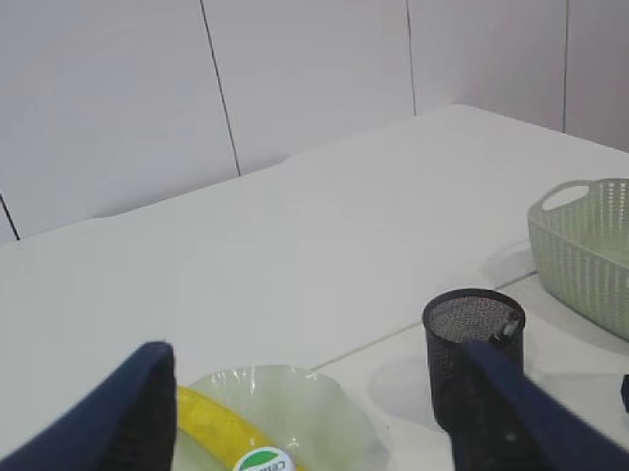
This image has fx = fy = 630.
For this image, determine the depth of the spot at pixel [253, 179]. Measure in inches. 43.8
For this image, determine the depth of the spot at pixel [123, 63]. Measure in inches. 38.9
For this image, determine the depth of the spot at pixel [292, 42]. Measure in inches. 43.1
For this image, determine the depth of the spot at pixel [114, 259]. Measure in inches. 36.2
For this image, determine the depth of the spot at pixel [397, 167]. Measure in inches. 41.9
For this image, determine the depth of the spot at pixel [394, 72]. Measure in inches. 47.6
